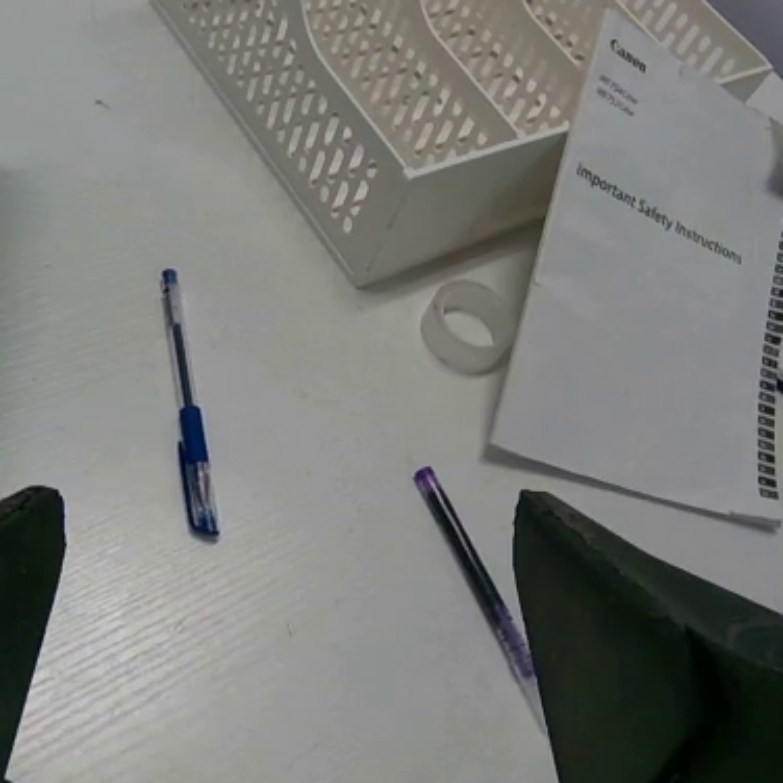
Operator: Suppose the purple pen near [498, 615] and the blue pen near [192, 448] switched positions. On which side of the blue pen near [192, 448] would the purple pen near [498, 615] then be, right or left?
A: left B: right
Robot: A
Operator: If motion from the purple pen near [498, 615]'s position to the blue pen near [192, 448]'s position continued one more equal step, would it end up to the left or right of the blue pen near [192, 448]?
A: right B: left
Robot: B
